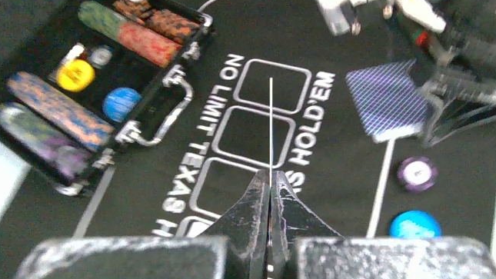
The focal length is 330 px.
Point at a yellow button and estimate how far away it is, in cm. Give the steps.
Pixel: (75, 75)
Endpoints: (63, 87), (88, 63)
Size in pixels = √((88 − 63)² + (87 − 63)²) = 35 px
Real size ≈ 4.9 cm
Distance from the camera = focal length × real size / size in pixels = 330 × 4.9 / 35 = 46.2 cm
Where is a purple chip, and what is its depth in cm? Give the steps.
Pixel: (417, 169)
Endpoints: (402, 184), (432, 163)
Size in pixels = √((432 − 402)² + (184 − 163)²) = 37 px
Real size ≈ 4.4 cm
Distance from the camera = focal length × real size / size in pixels = 330 × 4.4 / 37 = 39.2 cm
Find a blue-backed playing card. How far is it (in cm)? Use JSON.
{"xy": [390, 104], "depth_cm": 28.2}
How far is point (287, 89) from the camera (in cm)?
46.0
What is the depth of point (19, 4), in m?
0.45
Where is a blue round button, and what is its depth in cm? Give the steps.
Pixel: (415, 225)
Endpoints: (391, 224), (438, 224)
Size in pixels = 438 − 391 = 47 px
Real size ≈ 5.2 cm
Distance from the camera = focal length × real size / size in pixels = 330 × 5.2 / 47 = 36.5 cm
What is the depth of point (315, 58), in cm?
47.4
